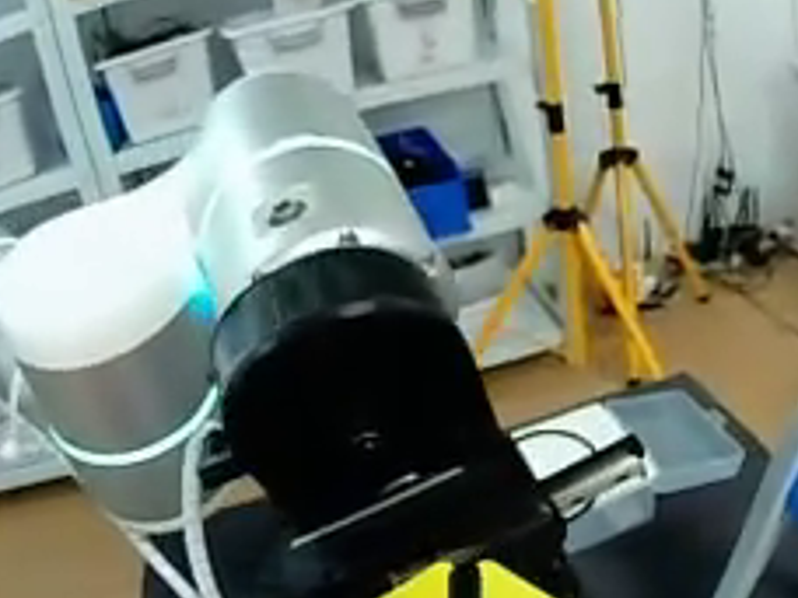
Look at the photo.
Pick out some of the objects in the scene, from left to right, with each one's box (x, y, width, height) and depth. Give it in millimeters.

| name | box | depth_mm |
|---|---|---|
| white storage bin | [102, 28, 112, 112] | 1642 |
| white storage bin | [224, 3, 133, 88] | 1595 |
| blue plastic bin | [378, 126, 94, 112] | 2066 |

